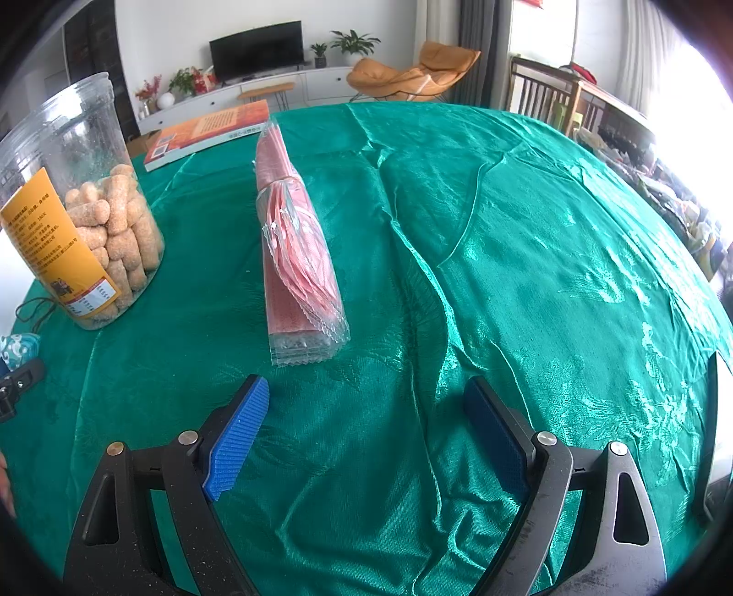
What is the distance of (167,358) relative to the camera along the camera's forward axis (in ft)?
0.414

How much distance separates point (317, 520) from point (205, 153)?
0.416 meters

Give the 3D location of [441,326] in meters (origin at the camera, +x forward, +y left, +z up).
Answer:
(0.132, -0.038, -0.010)

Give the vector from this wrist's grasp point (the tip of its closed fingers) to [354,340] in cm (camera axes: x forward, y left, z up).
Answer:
(0.3, 0.5, 2.0)

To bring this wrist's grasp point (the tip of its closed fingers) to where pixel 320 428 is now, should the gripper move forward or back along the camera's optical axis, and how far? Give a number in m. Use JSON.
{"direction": "back", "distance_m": 0.022}

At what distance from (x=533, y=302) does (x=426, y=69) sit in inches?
91.26

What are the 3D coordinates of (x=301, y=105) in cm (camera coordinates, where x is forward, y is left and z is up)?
(213.7, 57.8, 187.3)

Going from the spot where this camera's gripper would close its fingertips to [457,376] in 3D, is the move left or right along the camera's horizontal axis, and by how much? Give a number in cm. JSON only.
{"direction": "right", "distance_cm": 4.1}

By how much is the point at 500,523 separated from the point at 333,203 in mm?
220

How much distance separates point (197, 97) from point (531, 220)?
304.8 centimetres

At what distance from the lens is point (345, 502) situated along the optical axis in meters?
0.089

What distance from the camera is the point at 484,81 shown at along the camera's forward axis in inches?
64.91

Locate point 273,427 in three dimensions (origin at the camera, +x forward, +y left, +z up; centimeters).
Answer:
(10.7, 3.8, -5.2)

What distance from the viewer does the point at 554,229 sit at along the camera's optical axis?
0.620ft

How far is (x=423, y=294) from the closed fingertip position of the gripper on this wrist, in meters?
0.054

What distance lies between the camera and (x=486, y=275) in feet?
0.514

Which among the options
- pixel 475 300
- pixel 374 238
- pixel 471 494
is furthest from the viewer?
pixel 374 238

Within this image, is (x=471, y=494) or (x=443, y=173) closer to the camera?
(x=471, y=494)

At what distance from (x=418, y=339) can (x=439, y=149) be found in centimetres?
24.2

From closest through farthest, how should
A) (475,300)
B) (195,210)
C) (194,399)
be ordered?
(194,399) < (475,300) < (195,210)

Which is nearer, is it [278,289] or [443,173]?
[278,289]

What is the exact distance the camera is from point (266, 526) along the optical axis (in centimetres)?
8.1

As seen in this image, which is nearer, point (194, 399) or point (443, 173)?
point (194, 399)

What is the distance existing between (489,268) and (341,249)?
0.092m

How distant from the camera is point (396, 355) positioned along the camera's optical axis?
127 millimetres

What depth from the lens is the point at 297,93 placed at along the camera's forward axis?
6.688 ft

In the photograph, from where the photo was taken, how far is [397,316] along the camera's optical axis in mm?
140
